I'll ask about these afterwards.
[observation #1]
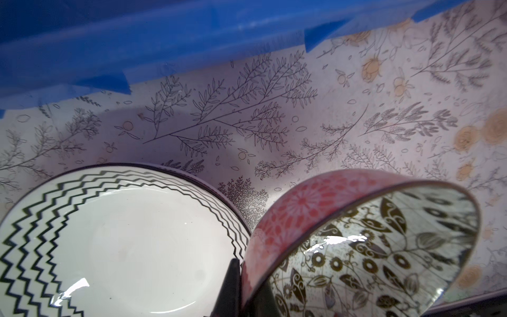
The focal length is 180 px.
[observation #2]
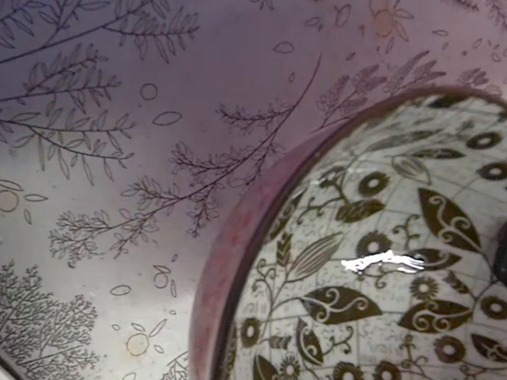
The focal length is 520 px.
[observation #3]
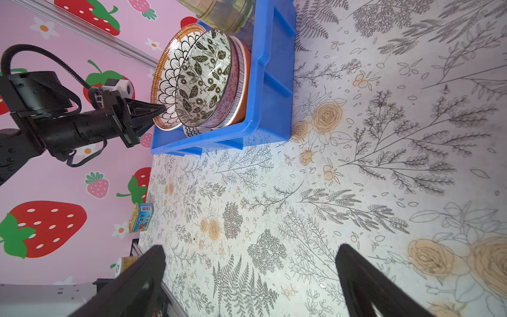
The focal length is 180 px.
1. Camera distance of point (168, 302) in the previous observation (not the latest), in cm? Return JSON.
{"result_cm": 20.4}
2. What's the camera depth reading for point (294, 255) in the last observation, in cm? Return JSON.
{"result_cm": 23.3}
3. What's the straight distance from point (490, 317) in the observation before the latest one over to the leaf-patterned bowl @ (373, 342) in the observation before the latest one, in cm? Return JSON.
{"result_cm": 3.6}
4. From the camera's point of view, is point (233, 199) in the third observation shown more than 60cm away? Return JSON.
{"result": false}
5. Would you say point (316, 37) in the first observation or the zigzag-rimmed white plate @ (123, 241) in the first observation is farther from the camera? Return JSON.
{"result": "zigzag-rimmed white plate @ (123, 241) in the first observation"}
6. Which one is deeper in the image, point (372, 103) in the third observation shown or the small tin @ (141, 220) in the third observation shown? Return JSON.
{"result": "small tin @ (141, 220) in the third observation shown"}
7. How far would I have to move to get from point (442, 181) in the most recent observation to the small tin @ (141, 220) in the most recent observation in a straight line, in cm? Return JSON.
{"result_cm": 75.2}
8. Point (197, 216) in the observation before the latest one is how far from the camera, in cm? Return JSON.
{"result_cm": 20.7}
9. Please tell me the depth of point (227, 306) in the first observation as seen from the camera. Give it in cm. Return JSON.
{"result_cm": 6.2}
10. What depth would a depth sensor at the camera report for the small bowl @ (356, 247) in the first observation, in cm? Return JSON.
{"result_cm": 11.9}
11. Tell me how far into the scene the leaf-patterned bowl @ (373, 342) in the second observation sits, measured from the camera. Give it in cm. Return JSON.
{"result_cm": 18.0}
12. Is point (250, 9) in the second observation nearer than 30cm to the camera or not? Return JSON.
{"result": true}
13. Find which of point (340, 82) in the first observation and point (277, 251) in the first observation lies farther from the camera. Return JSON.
{"result": "point (340, 82) in the first observation"}
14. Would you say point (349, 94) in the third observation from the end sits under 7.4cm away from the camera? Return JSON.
{"result": false}
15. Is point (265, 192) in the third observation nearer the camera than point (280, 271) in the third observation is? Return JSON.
{"result": false}
